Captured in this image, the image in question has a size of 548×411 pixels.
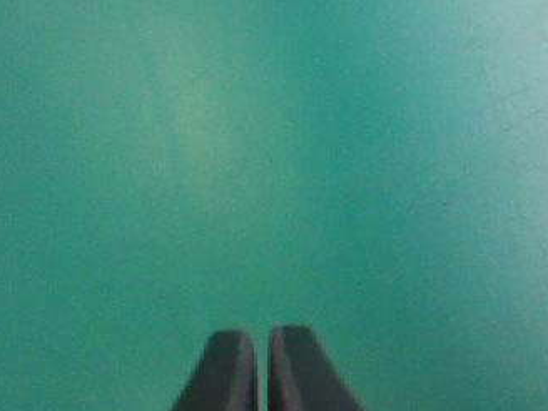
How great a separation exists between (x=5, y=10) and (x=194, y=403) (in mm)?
422

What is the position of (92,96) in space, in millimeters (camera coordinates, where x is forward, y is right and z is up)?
(431, -95, 58)

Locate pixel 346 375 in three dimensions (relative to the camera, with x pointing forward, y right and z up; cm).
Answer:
(34.9, 3.0, -7.1)

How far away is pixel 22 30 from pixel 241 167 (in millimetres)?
165

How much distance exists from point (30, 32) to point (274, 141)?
0.548 feet

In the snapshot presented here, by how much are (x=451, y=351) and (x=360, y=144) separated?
98 mm

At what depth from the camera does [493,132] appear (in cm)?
35.1

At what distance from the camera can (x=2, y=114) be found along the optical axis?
1.478 feet

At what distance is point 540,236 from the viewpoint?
335 mm

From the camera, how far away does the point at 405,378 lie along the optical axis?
13.40 inches

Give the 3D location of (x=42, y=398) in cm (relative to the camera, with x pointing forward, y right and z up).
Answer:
(40.0, -11.1, -9.3)

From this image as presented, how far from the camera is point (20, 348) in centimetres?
41.2

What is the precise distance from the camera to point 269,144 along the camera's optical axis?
15.26 inches

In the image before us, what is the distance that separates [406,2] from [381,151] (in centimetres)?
7.2

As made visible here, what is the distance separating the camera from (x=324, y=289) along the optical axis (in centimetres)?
36.2

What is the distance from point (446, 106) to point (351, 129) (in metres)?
0.043

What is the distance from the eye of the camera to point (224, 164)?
0.394 meters

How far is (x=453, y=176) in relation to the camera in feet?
1.159
